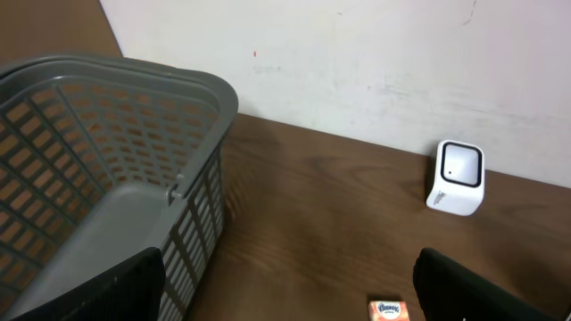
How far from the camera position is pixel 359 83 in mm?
577

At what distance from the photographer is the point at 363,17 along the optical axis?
48.2cm

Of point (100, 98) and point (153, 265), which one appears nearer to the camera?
point (153, 265)

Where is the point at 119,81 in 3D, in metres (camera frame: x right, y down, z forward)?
(-0.221, -0.105, 0.378)

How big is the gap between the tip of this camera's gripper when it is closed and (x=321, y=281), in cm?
41.2

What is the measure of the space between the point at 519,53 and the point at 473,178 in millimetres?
218

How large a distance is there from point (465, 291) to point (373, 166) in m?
0.587

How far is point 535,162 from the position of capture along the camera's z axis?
0.592 metres

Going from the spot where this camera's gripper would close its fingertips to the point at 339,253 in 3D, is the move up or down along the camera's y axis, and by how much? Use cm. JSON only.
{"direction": "down", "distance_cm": 12.7}

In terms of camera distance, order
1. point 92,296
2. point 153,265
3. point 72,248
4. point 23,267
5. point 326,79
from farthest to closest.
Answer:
point 326,79, point 72,248, point 23,267, point 153,265, point 92,296

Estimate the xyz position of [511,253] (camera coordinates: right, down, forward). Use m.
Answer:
(0.402, 0.166, 0.513)

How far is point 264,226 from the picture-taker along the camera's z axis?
0.528 m

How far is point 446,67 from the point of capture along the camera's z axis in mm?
503

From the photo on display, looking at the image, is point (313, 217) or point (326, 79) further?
point (326, 79)

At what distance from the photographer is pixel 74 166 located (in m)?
0.461

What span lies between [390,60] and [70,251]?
640 millimetres

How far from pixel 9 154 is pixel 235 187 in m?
0.336

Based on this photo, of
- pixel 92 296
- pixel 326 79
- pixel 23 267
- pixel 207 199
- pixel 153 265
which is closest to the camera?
pixel 92 296

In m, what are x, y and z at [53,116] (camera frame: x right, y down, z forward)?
(-0.328, -0.063, 0.401)

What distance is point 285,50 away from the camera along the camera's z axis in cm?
57.1

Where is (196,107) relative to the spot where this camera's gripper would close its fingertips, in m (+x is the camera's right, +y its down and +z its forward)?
(-0.115, -0.103, 0.276)

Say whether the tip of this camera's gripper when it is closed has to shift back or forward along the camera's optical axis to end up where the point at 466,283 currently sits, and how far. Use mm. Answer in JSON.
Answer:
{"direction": "back", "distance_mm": 27}

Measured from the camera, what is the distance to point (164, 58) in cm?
67.8

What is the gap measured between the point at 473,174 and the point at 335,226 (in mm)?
273

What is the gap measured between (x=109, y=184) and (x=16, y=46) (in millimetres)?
291

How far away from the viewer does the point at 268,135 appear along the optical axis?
684mm

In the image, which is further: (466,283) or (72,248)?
(72,248)
